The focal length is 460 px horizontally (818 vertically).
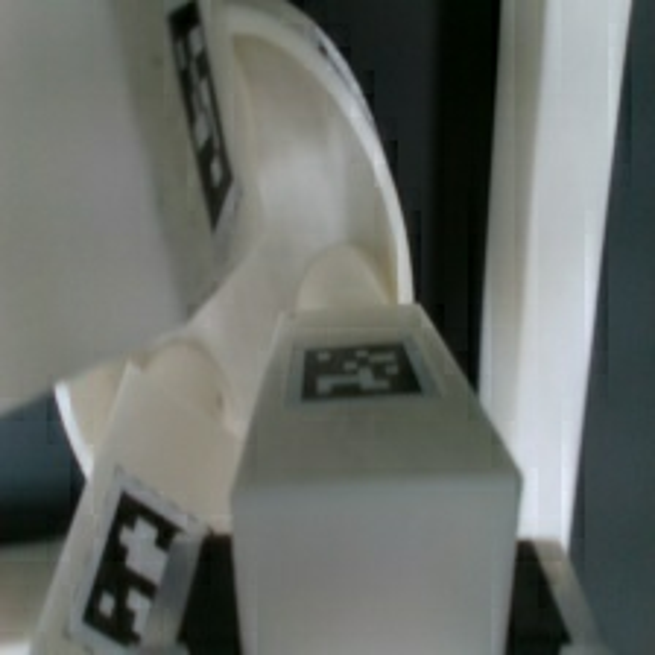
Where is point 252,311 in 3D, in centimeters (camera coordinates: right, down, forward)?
(-2.3, -0.2, 13.6)

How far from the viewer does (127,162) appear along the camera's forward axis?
0.217 feet

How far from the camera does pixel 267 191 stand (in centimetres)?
12.9

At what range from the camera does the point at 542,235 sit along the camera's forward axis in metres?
0.126

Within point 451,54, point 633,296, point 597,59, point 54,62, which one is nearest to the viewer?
point 54,62

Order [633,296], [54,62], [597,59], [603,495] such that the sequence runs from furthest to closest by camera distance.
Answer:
[603,495]
[633,296]
[597,59]
[54,62]

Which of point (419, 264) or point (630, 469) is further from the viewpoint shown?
point (630, 469)

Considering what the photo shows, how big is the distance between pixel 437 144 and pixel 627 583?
0.141m

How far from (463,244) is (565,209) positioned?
39 millimetres

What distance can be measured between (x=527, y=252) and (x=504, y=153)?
0.073ft

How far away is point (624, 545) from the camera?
7.58 inches

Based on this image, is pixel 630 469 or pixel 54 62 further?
pixel 630 469

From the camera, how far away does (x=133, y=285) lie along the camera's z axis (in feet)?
0.223

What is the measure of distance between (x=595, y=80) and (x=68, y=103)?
0.116 metres

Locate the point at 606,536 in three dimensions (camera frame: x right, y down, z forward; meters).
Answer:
(0.113, 0.050, 0.191)

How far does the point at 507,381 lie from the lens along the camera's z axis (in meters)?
0.143

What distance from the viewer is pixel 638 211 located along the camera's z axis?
157mm

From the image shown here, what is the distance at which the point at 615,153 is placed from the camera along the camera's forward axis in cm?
15.2

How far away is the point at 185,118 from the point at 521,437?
0.361ft

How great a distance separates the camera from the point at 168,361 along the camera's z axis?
0.468 ft

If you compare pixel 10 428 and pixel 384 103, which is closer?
pixel 384 103

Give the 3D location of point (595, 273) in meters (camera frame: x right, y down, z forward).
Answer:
(0.073, -0.008, 0.129)
